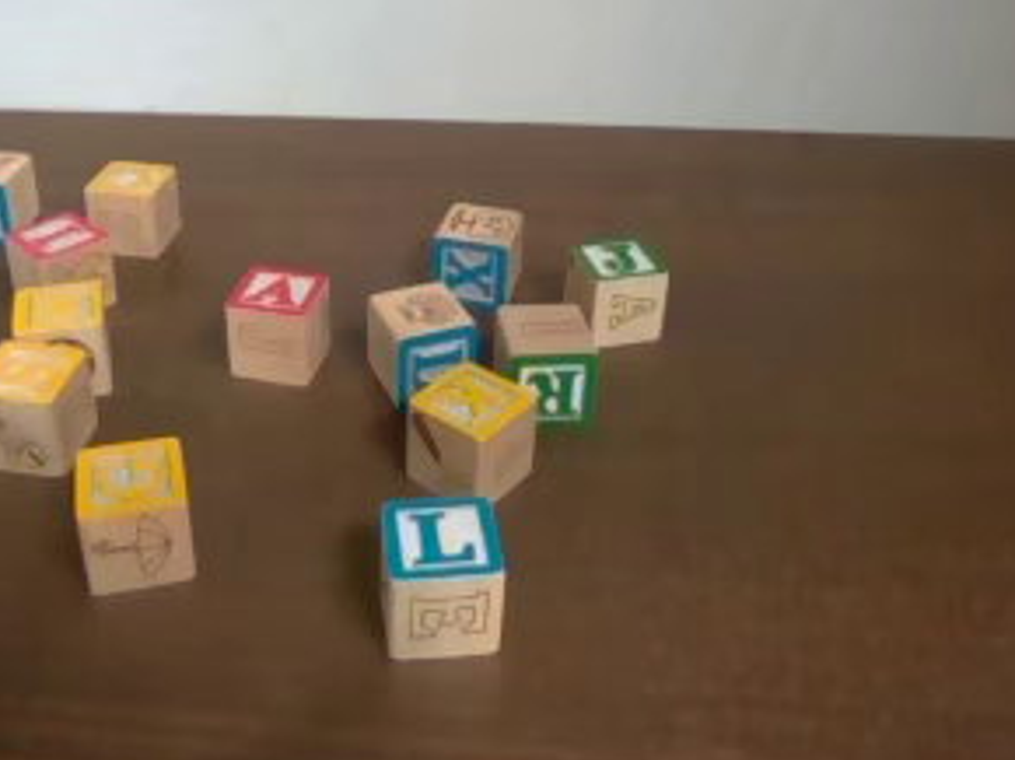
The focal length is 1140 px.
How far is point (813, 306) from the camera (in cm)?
47.7
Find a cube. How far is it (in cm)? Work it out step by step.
Location: (421, 323)
Opposite edges: (371, 361), (456, 305)
Size in the image = √((456 - 371)² + (361 - 305)²) = 102 px
True size ≈ 3.7 cm
Distance from the camera = focal length · true size / size in the image = 1140 · 3.7 / 102 = 41.4 cm
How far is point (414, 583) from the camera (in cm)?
29.4
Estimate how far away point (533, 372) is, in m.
0.385
